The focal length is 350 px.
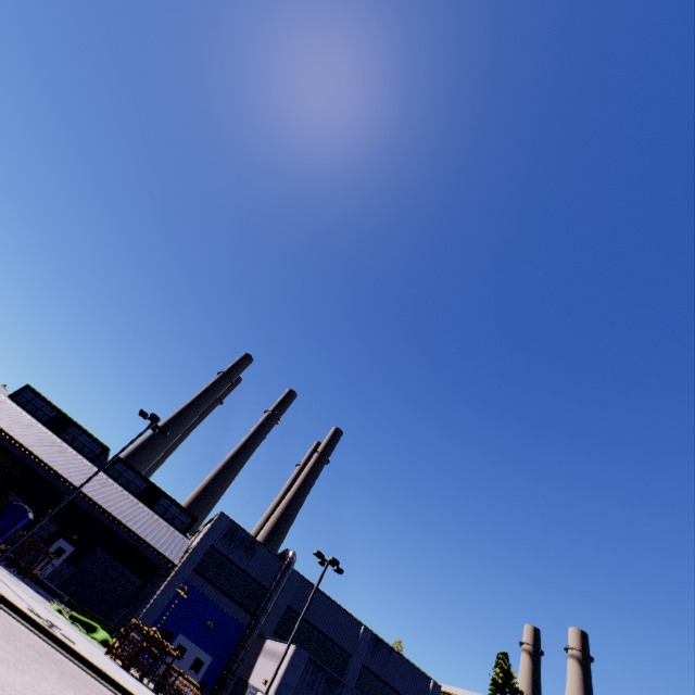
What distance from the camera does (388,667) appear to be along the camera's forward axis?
29797mm

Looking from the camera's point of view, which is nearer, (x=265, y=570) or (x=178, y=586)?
(x=178, y=586)

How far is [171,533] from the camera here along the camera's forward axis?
3234cm

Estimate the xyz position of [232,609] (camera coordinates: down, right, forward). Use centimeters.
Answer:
(2022, -883, 2680)

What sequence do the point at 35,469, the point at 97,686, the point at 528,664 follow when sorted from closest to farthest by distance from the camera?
the point at 97,686 → the point at 35,469 → the point at 528,664

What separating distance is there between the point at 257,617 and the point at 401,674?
563 inches

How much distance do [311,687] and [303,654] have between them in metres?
1.69

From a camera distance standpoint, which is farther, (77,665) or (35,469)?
(35,469)

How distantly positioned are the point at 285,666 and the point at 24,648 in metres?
14.6

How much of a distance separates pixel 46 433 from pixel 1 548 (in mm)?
9719

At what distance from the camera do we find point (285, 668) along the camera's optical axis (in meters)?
20.1

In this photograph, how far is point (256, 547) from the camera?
29.7 m

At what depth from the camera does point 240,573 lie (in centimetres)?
2830

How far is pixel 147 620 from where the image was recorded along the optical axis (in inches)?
949

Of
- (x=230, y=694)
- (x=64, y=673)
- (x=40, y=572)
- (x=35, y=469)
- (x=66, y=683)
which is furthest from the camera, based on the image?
(x=35, y=469)

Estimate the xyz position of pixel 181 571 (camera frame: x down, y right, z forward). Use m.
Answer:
(17.01, -12.56, 26.36)

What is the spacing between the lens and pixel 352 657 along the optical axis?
28.8 metres

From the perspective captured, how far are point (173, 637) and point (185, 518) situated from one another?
45.7 feet

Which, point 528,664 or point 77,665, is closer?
point 77,665

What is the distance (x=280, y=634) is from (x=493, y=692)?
59.8 ft

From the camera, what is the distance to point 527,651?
173ft

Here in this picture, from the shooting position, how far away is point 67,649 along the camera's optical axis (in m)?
13.7

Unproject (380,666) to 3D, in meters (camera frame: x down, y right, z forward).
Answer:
(27.11, 2.82, 29.56)
